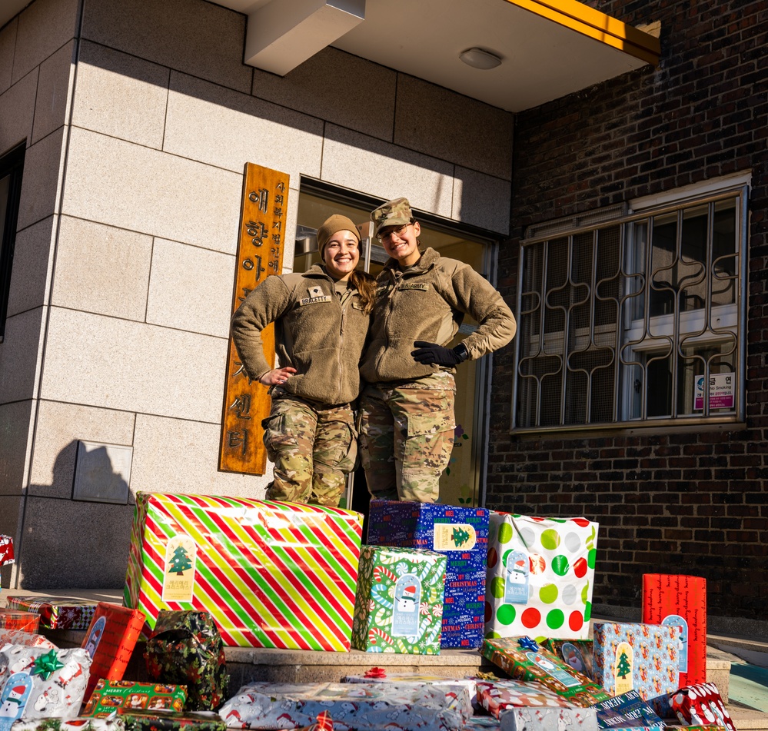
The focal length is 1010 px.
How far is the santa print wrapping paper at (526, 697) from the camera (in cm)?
346.5
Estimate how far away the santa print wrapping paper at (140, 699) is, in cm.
312.1
